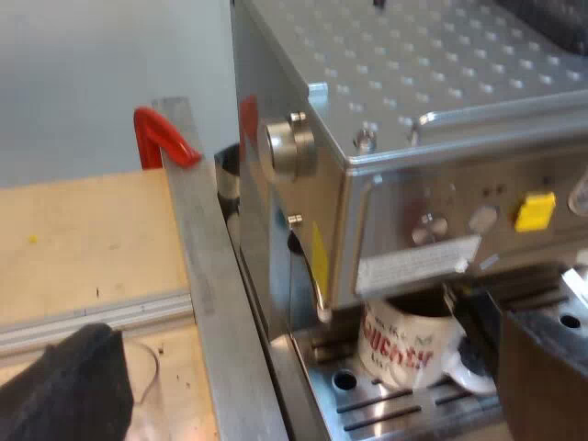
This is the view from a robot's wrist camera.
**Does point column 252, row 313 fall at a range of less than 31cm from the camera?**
No.

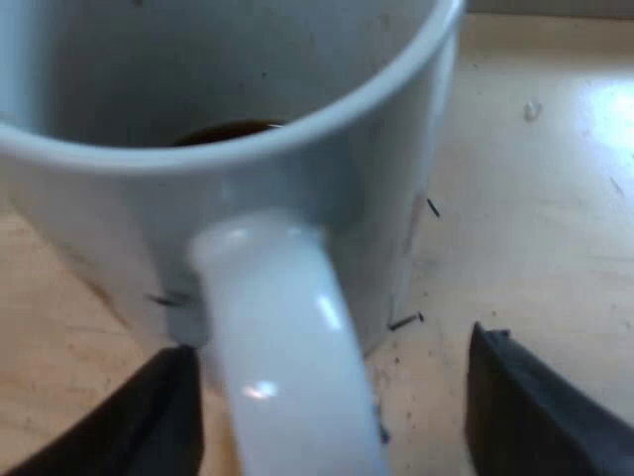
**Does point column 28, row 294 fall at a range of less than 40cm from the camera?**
Yes.

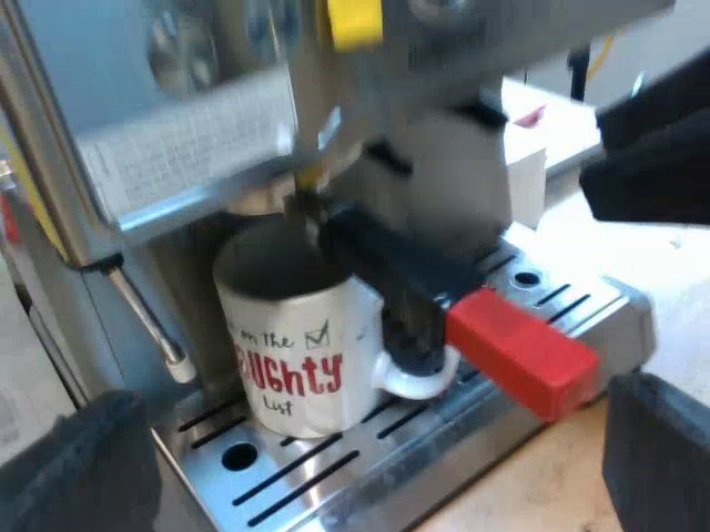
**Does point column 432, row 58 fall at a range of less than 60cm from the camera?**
Yes.

